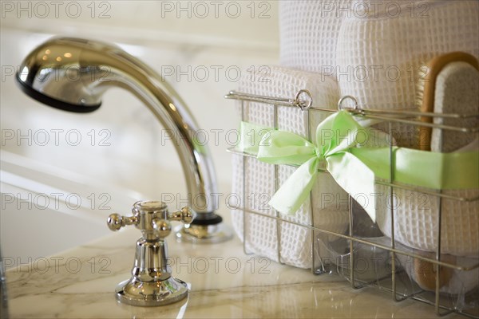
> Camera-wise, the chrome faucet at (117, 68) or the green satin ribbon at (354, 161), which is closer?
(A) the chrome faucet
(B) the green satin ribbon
(B)
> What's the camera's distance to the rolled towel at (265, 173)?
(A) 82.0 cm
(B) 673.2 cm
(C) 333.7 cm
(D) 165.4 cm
(A)
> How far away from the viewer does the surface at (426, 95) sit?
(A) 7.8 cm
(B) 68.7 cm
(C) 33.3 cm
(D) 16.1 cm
(B)
